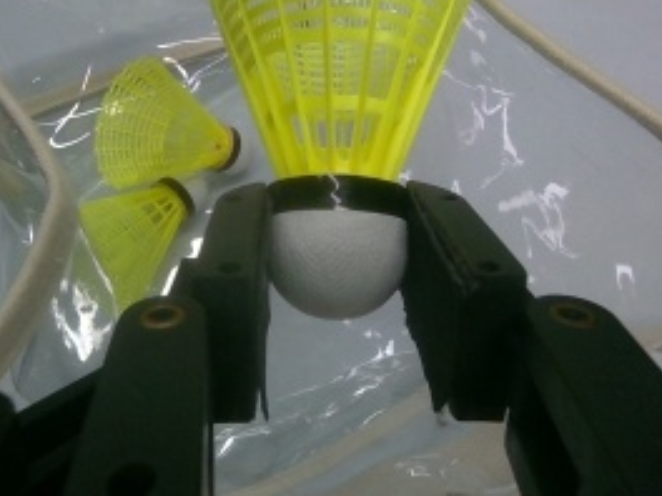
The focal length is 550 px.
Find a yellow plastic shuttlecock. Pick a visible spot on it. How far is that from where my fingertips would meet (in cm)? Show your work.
Where the fingertips would meet: at (330, 231), depth ~ 11.4 cm
Yellow plastic shuttlecock: at (164, 139), depth ~ 27.9 cm
Forward = object depth - fingertip depth = 27.9 - 11.4 = 16.5 cm
Right of the fingertips ~ -7.1 cm
Down from the fingertips ~ -3.6 cm
Total distance = sqrt(forward**2 + right**2 + down**2) = sqrt(16.5**2 + (-7.1)**2 + (-3.6)**2) = 18.3 cm
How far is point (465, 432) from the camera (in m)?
0.29
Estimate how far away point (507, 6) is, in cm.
39.6
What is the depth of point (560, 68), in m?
0.39
